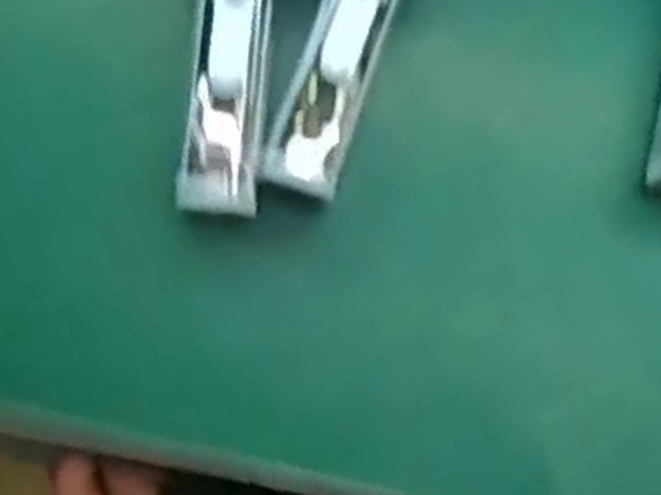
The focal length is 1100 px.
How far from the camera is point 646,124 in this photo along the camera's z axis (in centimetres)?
45.9

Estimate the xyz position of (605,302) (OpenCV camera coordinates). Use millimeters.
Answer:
(116, 23, 456)

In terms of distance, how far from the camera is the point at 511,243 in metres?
0.46

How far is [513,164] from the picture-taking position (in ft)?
1.51

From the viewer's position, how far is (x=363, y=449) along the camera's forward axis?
441 millimetres

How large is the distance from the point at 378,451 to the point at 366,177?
11.1 cm

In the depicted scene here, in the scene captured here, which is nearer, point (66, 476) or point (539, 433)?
point (539, 433)

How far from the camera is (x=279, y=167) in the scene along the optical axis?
1.372 feet

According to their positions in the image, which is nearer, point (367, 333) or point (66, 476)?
point (367, 333)

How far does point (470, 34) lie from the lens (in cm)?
46.3

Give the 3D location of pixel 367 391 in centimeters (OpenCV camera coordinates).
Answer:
(1.5, 5.8, 44.6)

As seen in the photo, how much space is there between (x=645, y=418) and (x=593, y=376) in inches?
1.06

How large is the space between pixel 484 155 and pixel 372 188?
51mm

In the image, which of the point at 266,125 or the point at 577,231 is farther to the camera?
the point at 577,231

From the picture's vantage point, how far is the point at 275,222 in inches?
17.80

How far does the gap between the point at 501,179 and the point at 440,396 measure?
95mm

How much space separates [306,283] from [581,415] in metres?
0.13

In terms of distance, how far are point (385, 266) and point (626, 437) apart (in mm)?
122

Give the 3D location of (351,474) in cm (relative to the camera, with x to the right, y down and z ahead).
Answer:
(0.9, 8.9, 43.7)

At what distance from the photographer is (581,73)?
0.46 metres

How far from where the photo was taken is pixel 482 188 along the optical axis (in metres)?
0.46
